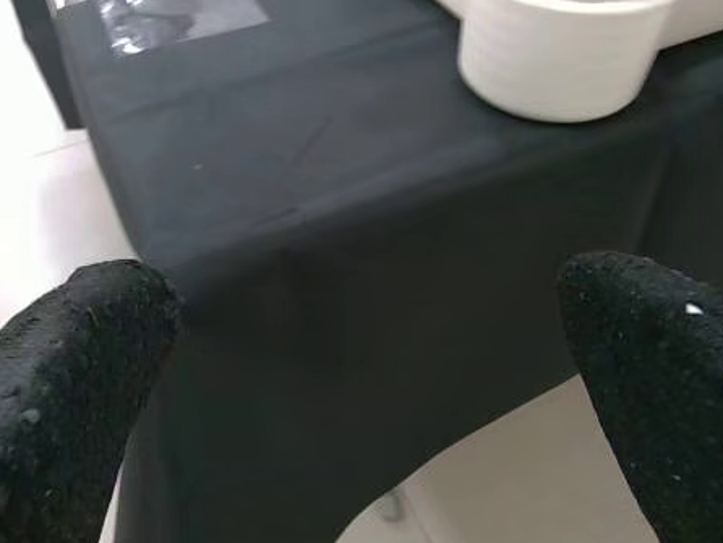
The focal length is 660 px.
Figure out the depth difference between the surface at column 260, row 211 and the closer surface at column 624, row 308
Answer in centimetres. 9.4 cm
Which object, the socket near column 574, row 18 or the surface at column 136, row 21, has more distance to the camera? the surface at column 136, row 21
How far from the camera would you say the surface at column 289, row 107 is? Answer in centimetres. 20.9 cm
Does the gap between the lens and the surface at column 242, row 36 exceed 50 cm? nope
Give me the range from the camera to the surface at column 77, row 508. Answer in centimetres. 7.0 cm
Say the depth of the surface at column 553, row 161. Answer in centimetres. 19.9 cm
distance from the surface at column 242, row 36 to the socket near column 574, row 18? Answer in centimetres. 11.7 cm
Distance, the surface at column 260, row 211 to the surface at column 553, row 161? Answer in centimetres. 8.9 cm
